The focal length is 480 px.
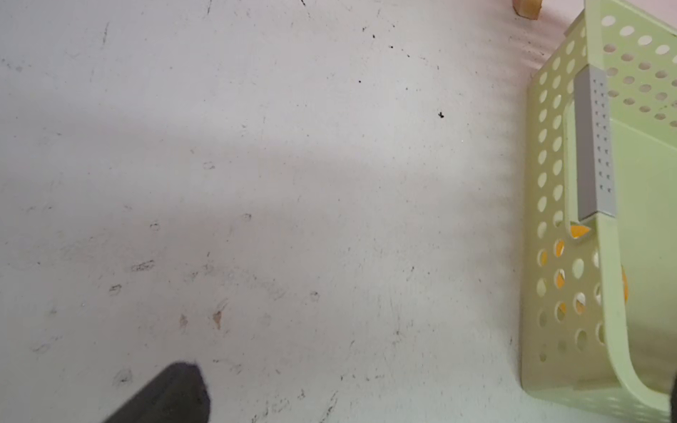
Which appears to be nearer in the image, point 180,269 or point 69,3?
point 180,269

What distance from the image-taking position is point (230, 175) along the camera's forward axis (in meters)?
0.242

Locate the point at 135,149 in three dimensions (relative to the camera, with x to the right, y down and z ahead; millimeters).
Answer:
(-86, -28, 235)

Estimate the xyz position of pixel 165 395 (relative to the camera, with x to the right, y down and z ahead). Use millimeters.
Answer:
(-28, 29, 98)

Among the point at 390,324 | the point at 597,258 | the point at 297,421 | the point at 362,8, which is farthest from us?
the point at 362,8

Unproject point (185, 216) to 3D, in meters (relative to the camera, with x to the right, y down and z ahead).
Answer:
(-0.063, 0.000, 0.231)

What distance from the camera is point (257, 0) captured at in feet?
0.915

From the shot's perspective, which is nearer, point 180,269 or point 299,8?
point 180,269

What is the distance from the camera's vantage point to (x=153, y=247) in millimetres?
223

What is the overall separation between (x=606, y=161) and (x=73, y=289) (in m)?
0.220

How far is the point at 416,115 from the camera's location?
0.920 feet

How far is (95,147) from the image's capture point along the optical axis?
231mm

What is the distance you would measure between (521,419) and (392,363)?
0.228 feet

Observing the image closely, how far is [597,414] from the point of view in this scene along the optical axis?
0.245 meters

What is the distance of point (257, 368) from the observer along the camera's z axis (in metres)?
0.218

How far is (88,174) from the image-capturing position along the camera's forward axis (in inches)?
8.94

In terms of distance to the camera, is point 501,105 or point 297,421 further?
point 501,105

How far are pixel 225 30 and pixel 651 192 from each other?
0.976ft

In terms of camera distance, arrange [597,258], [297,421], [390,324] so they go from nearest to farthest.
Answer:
[597,258]
[297,421]
[390,324]

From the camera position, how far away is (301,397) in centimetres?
21.8

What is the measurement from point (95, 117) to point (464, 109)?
194 mm

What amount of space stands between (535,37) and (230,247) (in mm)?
262

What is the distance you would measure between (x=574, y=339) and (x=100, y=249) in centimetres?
19.8
